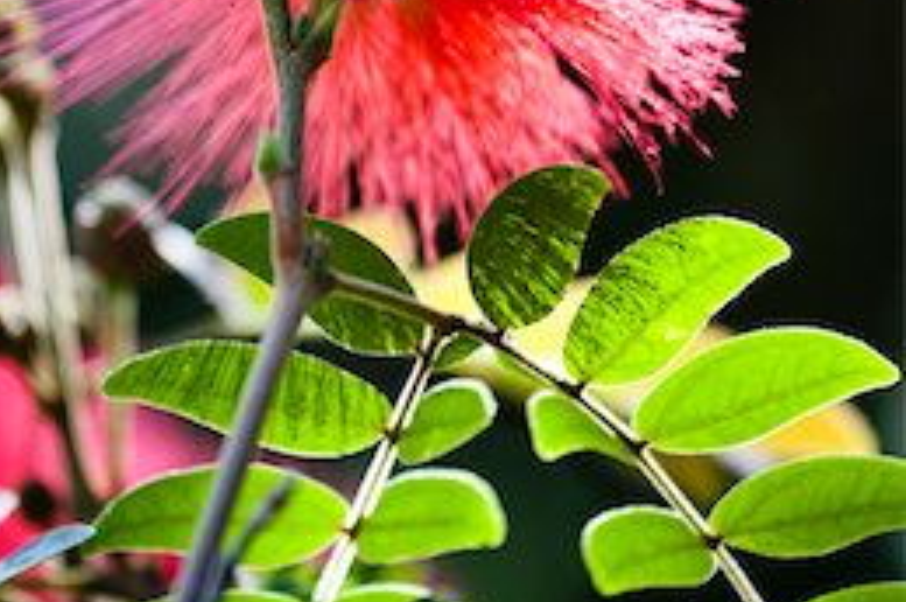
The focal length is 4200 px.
line length the green leaflet seen at (292, 411) to the spot at (120, 36) (inches) = 2
the spot at (390, 477) distance to camera (inches) = 15
real distance the spot at (148, 1) to the spot at (323, 512) (inches) = 2
the spot at (148, 1) z-depth (inches) = 16
